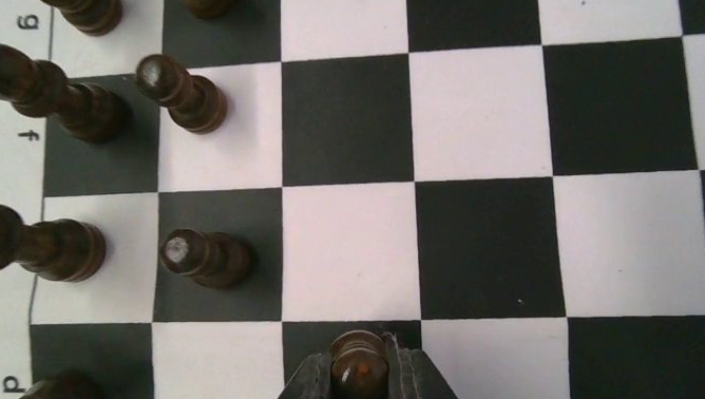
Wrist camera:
From where this photo was taken, how far away is the spot at <54, 354>? Answer in a sentence.
Answer:
The distance between the lens and the spot at <54, 354> is 5.0 inches.
Distance from the spot at <54, 354> to the spot at <551, 177>? Answer in a sentence.
Answer:
The actual distance between the spot at <551, 177> and the spot at <54, 354> is close to 5.8 inches.
Where along the depth axis is the spot at <596, 39>, counting from the camera? Answer in a sentence.
Answer:
The camera depth at the spot at <596, 39> is 4.9 inches.
Estimate how far from the lens the spot at <60, 251> is. Answer in a sentence.
Answer:
In camera coordinates, the spot at <60, 251> has a depth of 4.6 inches.
What distance is the spot at <492, 290> from the camera at? Answer in a sentence.
Answer:
The spot at <492, 290> lies at roughly 4.6 inches from the camera.
Estimate the camera's range to the spot at <551, 177>. Answer in a sentence.
Answer:
The spot at <551, 177> sits 4.8 inches from the camera.
Does the spot at <397, 116> sit beyond the 2.4 inches mark from the camera? Write 1 for yes and 0 for no.
Answer:
1
Please tell me the depth of the spot at <22, 374> as seen from the camera. Answer in a sentence.
Answer:
From the lens, the spot at <22, 374> is about 5.0 inches away.
